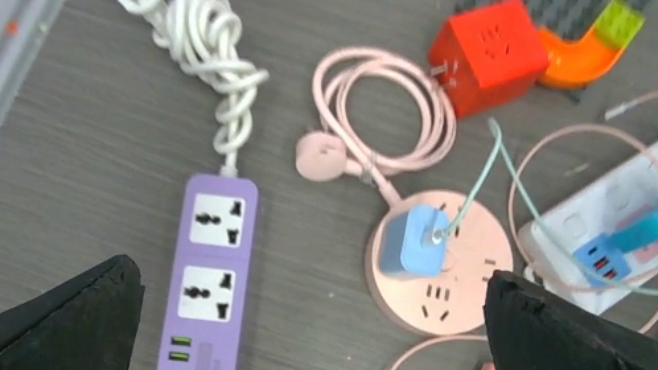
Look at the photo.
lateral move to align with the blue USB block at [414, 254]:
Right by 5.6 cm
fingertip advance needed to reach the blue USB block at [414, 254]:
12.0 cm
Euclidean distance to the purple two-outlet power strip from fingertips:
23.7 cm
